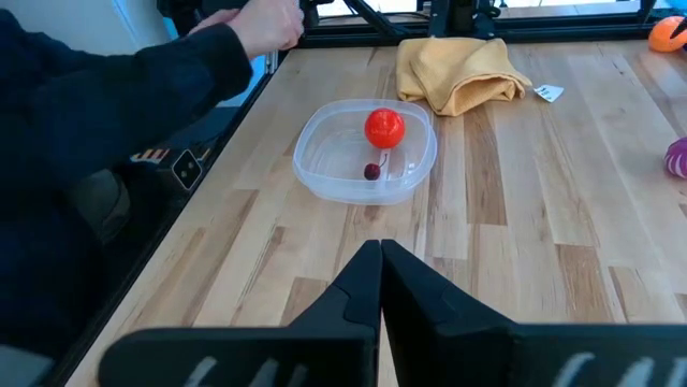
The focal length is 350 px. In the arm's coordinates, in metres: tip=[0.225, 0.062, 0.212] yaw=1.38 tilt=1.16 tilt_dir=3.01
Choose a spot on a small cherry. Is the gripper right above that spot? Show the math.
Small cherry: at (373, 170)
Going straight down, the gripper lands: below the image
Error right in the image ≈ -0.006 m
Error up in the image ≈ 0.277 m
Image right, in the arm's axes = (cos(yaw), sin(yaw)) = (cos(1.38), sin(1.38)) = (0.190, 0.982)
Image up, in the arm's axes = (-sin(yaw), cos(yaw)) = (-0.982, 0.190)
Move = error right · image right + error up · image up = -0.006 · (0.190, 0.982) + 0.277 · (-0.982, 0.190) = (-0.273, 0.047) m
Goal = tip + move = (0.225, 0.062) + (-0.273, 0.047) = (-0.048, 0.109) m
Length of the move = √((-0.273)² + 0.047²) = 0.277 m
Lined up (within 0.02 m)? 0.277 ≥ 0.02, so no
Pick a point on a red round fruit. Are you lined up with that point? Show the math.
Red round fruit: at (384, 125)
Going straight down, the gripper lands: below the image
Error right in the image ≈ 0.015 m
Error up in the image ≈ 0.324 m
Image right, in the arm's axes = (cos(yaw), sin(yaw)) = (cos(1.38), sin(1.38)) = (0.190, 0.982)
Image up, in the arm's axes = (-sin(yaw), cos(yaw)) = (-0.982, 0.190)
Move = error right · image right + error up · image up = 0.015 · (0.190, 0.982) + 0.324 · (-0.982, 0.190) = (-0.315, 0.076) m
Goal = tip + move = (0.225, 0.062) + (-0.315, 0.076) = (-0.090, 0.138) m
Length of the move = √((-0.315)² + 0.076²) = 0.324 m
Lined up (within 0.02 m)? 0.324 ≥ 0.02, so no
